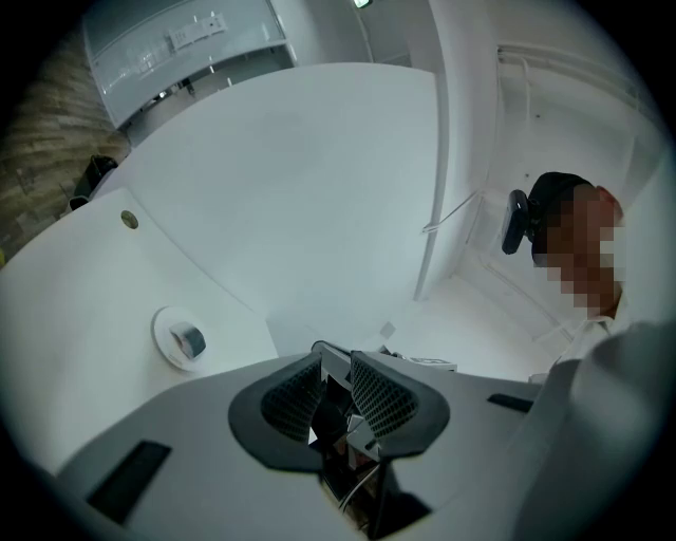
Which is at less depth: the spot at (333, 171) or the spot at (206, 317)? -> The spot at (206, 317).
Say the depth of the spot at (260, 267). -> Around 643 millimeters.
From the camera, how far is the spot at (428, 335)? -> Around 1895 millimeters.
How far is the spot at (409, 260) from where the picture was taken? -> Around 1370 millimeters.
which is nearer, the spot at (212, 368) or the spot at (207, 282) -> The spot at (212, 368).
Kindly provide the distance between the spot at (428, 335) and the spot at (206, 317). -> Around 2321 millimeters.
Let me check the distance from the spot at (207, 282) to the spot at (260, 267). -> Around 219 millimeters.
